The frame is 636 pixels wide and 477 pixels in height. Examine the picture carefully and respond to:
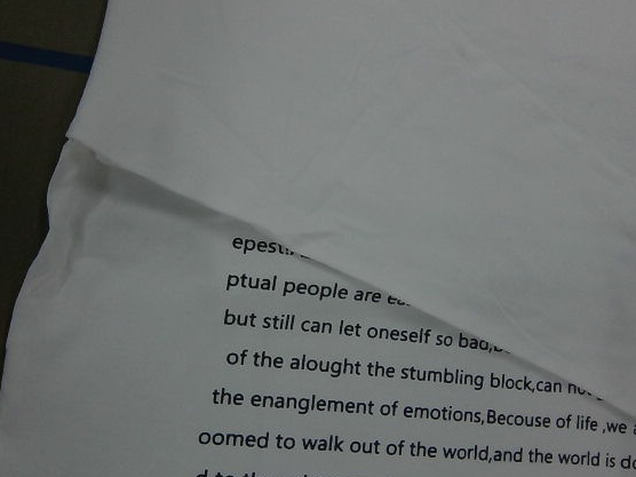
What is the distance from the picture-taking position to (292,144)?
1.068ft

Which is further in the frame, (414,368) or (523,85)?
(523,85)

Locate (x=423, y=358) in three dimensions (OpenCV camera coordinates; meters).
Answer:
(0.066, 0.075, 0.330)

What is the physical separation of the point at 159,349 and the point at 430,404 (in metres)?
0.166

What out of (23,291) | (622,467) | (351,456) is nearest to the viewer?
(23,291)

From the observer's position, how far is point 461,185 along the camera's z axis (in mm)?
348

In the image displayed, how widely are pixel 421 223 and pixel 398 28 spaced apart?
13.0 cm

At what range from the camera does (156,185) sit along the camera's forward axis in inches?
12.04

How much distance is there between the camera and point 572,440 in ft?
1.135

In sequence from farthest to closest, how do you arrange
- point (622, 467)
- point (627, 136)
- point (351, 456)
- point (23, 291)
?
point (627, 136) > point (622, 467) > point (351, 456) > point (23, 291)

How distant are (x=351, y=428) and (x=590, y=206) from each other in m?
0.221

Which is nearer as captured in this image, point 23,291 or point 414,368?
point 23,291

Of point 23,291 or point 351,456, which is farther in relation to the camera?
point 351,456

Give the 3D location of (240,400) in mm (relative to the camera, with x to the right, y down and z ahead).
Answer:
(-44, 93, 303)

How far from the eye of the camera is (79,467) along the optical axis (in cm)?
28.0

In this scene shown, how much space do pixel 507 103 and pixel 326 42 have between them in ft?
0.424

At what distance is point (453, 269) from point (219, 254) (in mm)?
147

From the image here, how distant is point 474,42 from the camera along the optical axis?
0.363 meters

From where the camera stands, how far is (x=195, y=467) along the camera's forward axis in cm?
29.3

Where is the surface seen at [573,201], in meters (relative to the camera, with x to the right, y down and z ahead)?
(0.174, -0.025, 0.365)

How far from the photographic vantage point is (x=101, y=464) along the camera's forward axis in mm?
283

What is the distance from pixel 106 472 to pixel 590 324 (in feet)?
1.024

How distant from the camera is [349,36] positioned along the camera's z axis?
343 millimetres
